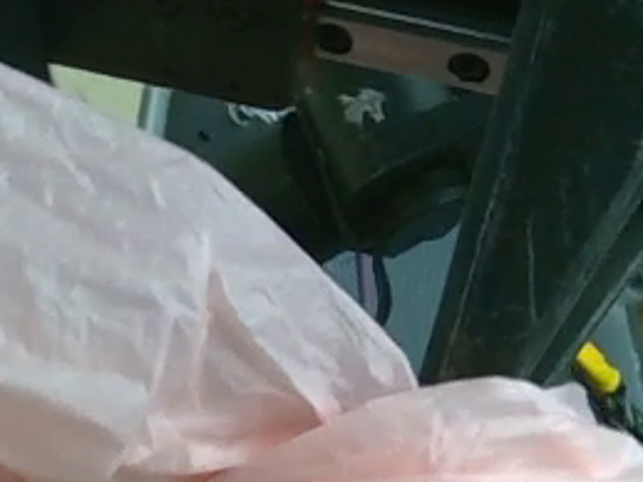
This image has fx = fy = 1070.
The z-distance from the camera to the spot at 587,386 is 30.8 inches.
Looking at the spot at 430,187 and the spot at 594,53, what sits nearer the lens is the spot at 594,53.
distance from the spot at 520,376 to the spot at 18,450 is roughly 1.9 inches
Relative to the camera, the spot at 18,450 sits at a depth of 3.6 inches.
The camera is separated from the spot at 520,376 by 4.2 inches.
From where the picture was taken, the spot at 26,359 is about 3.6 inches away.
